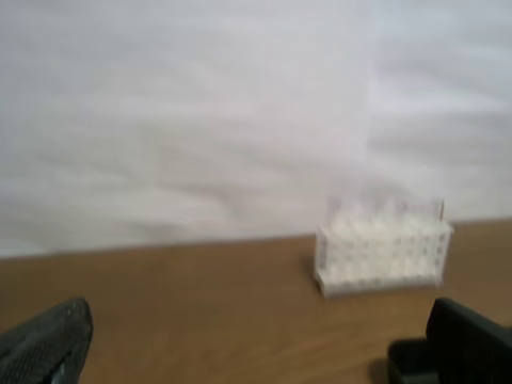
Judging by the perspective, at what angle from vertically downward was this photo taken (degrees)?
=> about 69 deg
